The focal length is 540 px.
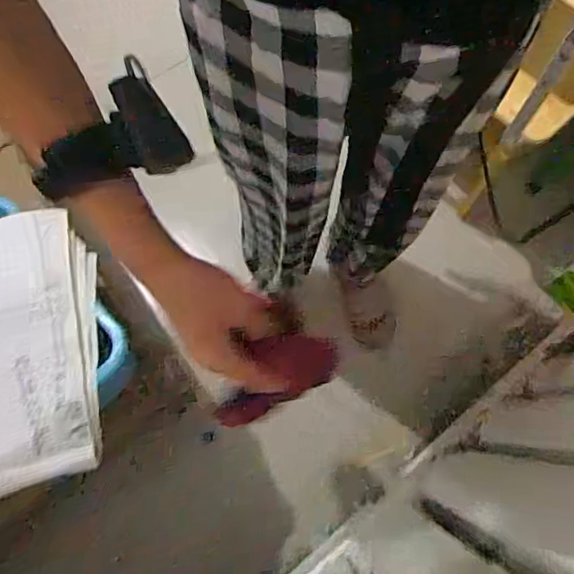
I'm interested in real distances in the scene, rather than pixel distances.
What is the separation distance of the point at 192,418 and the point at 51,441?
0.56 meters

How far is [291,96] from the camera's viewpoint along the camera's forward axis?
0.40m

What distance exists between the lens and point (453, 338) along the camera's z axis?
1.18 m

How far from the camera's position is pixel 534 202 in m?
1.18

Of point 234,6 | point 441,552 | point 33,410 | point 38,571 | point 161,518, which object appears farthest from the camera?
point 161,518

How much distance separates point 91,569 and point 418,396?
638 mm

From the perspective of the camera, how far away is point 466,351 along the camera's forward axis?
3.829 feet

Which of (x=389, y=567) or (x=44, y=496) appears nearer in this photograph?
(x=389, y=567)

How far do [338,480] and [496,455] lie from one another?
53.5 cm

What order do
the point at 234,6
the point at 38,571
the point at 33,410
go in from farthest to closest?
the point at 38,571 > the point at 33,410 > the point at 234,6

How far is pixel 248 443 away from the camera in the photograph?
45.44 inches

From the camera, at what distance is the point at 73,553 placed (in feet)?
2.94

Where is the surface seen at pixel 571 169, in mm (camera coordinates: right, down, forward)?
(620, -258, 1123)

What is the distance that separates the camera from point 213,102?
49.3 centimetres

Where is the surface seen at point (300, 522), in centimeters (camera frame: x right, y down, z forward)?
(2.8, 43.0, 110.9)

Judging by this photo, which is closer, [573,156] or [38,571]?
[38,571]

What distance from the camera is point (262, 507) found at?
43.55 inches

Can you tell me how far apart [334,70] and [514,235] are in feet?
3.22

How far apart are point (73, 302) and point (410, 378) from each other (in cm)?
74.8

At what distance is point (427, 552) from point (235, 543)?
492 mm

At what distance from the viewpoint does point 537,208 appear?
117.9cm

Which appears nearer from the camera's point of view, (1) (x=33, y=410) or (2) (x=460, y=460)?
(1) (x=33, y=410)

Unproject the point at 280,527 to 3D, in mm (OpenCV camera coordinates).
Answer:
(-10, 432, 1094)
